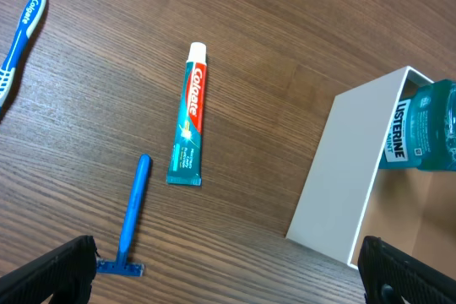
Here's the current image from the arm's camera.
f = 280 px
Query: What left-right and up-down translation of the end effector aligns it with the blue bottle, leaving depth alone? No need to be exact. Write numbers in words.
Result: right by seventeen centimetres and up by zero centimetres
